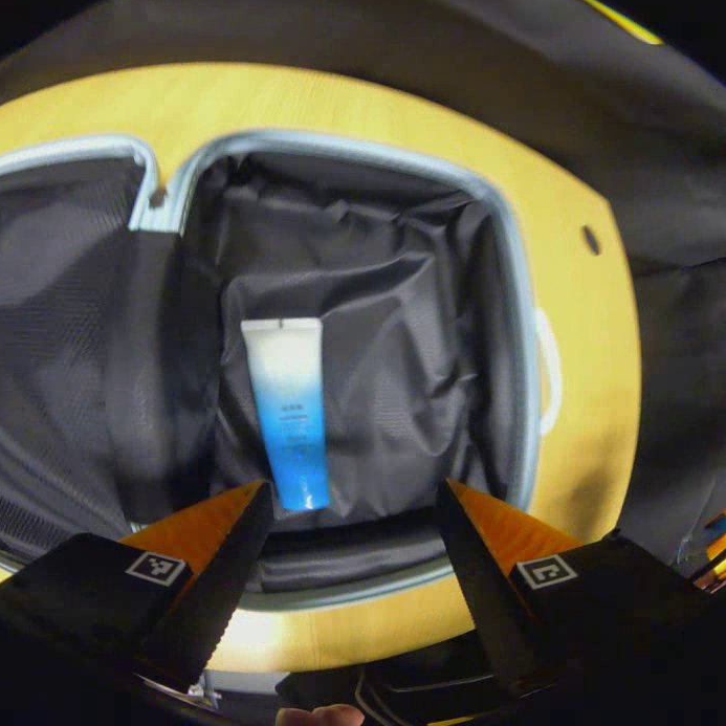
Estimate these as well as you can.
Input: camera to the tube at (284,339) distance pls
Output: approximately 18.6 centimetres
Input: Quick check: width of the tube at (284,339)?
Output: approximately 3.9 centimetres
